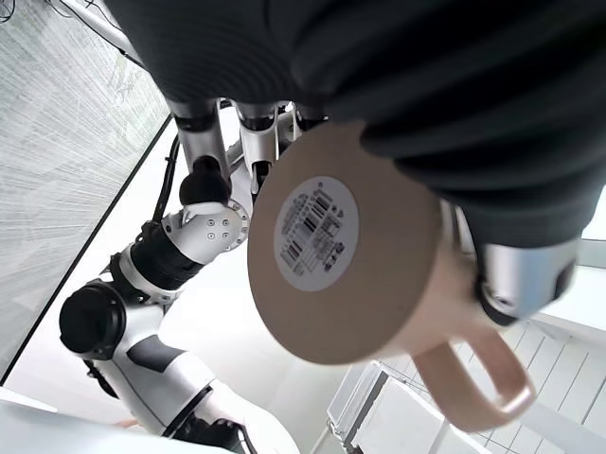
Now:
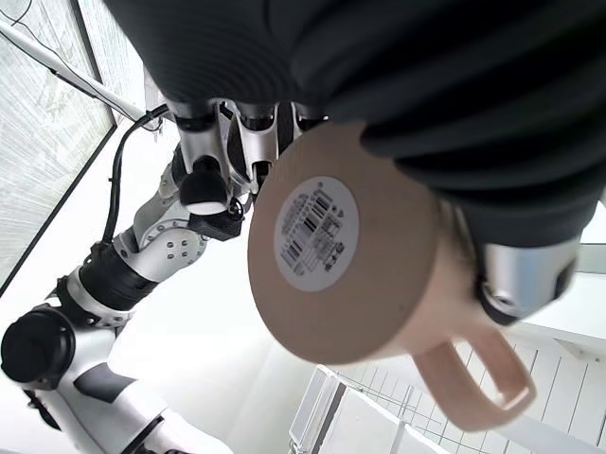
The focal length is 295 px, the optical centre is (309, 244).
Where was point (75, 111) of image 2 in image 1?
[142, 91]
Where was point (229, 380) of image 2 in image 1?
[273, 354]
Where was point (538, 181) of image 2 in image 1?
on the gripper
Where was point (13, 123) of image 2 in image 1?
[88, 103]
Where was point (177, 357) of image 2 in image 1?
[226, 327]
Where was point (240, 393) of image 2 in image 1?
[283, 368]
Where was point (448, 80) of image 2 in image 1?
on the gripper
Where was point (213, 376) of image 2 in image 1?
[258, 349]
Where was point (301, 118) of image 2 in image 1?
on the gripper
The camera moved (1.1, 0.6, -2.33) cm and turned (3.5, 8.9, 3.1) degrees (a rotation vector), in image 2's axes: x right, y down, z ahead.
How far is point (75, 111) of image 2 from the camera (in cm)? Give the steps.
Match in image 1: (142, 91)
Lens distortion: small
Without the rotation = (142, 91) rotated by (-3.5, -8.9, -3.1) degrees = (73, 109)
Shift in x = 73 - 75 = -2 px, too small to triangulate
Depth by eye: about 155.5 cm
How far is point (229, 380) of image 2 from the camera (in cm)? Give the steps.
Match in image 1: (273, 354)
Lens distortion: small
Without the rotation = (273, 354) rotated by (-3.5, -8.9, -3.1) degrees = (231, 382)
Shift in x = 231 - 229 = 2 px, too small to triangulate
Depth by eye: about 187.2 cm
